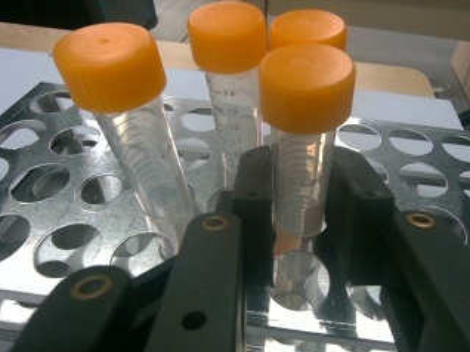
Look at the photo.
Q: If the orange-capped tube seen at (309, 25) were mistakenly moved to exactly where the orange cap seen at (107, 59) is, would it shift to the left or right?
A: left
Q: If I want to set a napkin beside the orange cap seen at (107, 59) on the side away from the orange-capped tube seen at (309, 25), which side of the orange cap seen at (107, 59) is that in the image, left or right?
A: left
